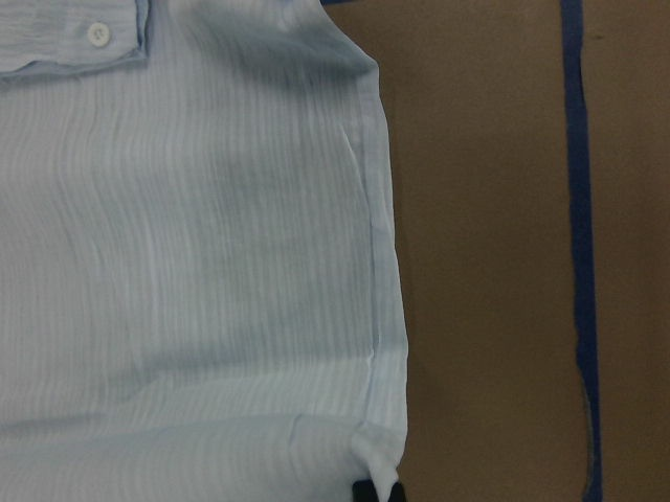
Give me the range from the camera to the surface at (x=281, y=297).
25.2 cm

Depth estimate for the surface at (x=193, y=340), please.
25.9 cm

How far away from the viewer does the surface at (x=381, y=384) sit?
23.9 cm

